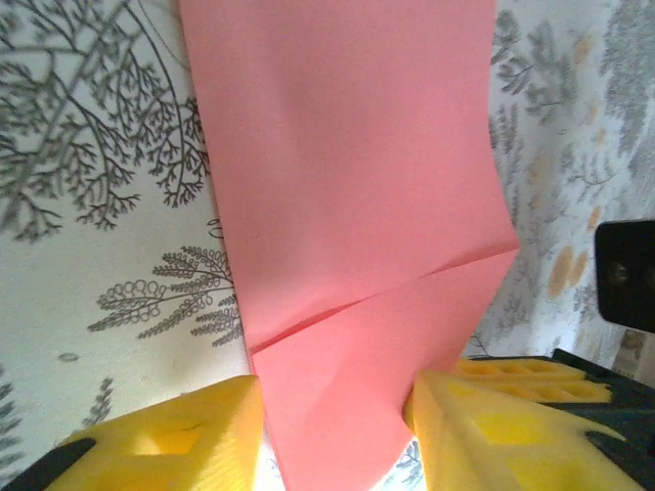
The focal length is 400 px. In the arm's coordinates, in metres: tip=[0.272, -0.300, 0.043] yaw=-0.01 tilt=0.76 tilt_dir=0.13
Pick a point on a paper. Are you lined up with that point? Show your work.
Paper: at (344, 107)
Where the gripper would land if lowered vertically: (273, 346)
Offset right in the picture ≈ 0.026 m
Offset up in the picture ≈ 0.062 m
Picture right, in the arm's axes = (cos(yaw), sin(yaw)) = (cos(-0.01), sin(-0.01)) = (1.000, -0.010)
Picture up, in the arm's axes = (-sin(yaw), cos(yaw)) = (0.010, 1.000)
Move = offset right · picture right + offset up · picture up = 0.026 · (1.000, -0.010) + 0.062 · (0.010, 1.000) = (0.027, 0.062) m
Goal = tip + move = (0.272, -0.300) + (0.027, 0.062) = (0.299, -0.238) m
Length of the move = √(0.027² + 0.062²) = 0.068 m
Lined up (within 0.02 m)? 0.068 ≥ 0.02, so no
